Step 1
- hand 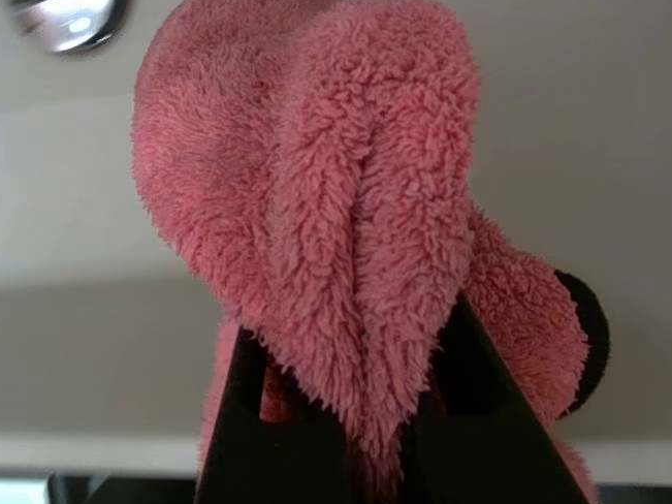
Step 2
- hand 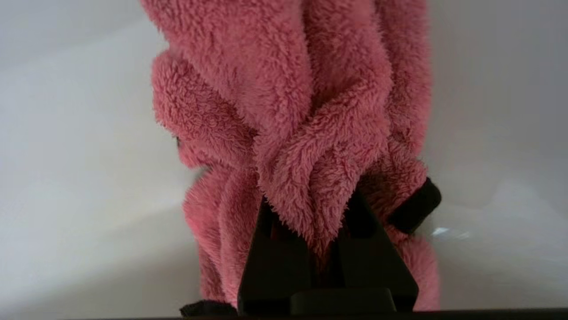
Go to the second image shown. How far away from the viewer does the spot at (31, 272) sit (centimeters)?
18.3 cm
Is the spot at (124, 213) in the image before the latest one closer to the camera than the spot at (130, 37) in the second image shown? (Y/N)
N
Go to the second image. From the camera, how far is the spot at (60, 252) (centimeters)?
17.9 cm
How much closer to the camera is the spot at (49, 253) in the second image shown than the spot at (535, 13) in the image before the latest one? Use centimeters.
8.1 cm
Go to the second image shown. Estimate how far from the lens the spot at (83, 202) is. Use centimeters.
16.9 cm
